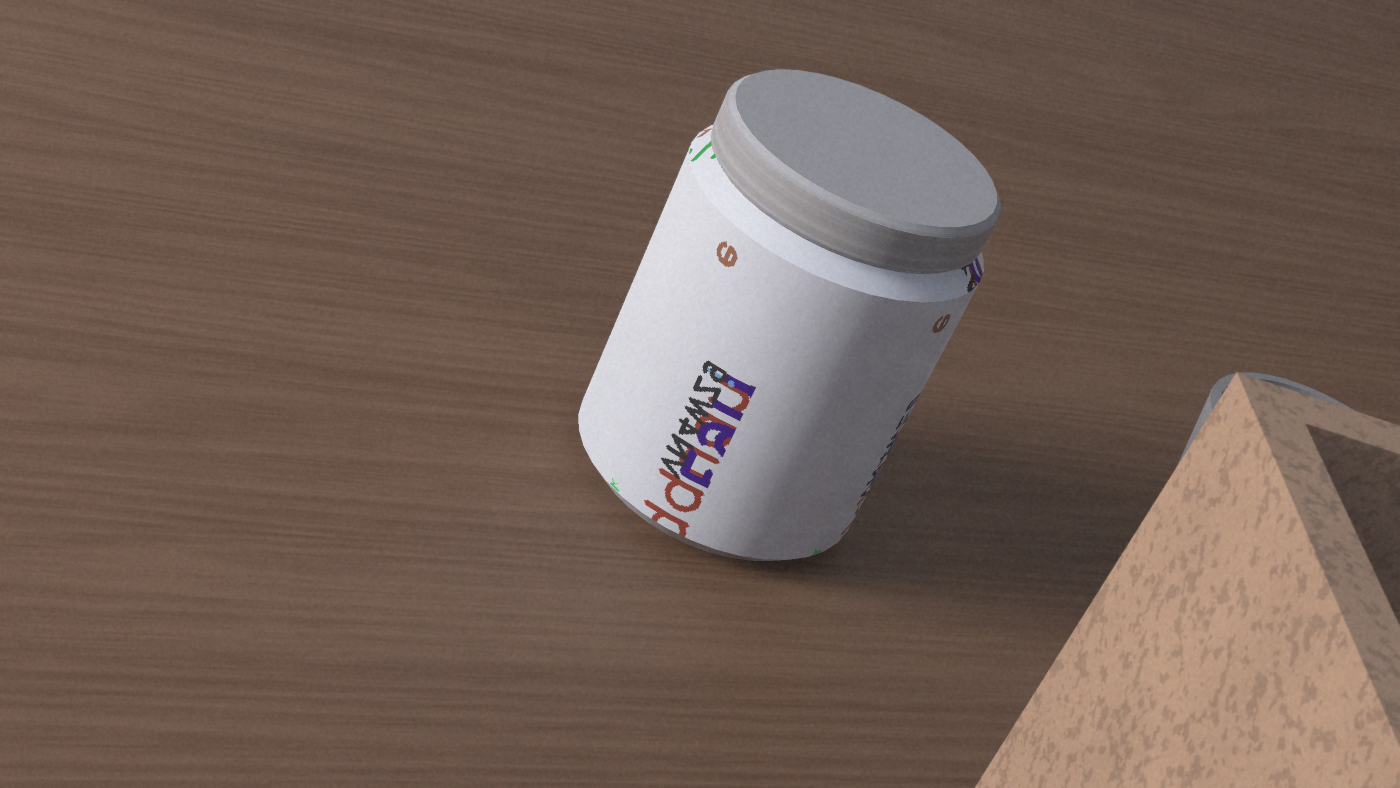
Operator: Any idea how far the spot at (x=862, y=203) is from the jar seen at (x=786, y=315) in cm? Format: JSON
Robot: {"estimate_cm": 3.5}
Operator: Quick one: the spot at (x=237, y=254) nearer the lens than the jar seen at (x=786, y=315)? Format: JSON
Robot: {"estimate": false}
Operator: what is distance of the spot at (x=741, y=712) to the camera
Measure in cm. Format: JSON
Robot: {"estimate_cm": 52.5}
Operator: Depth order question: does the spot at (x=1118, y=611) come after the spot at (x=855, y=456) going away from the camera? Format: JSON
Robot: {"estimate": false}
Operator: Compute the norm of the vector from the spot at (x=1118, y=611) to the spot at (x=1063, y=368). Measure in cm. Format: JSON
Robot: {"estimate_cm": 47.6}
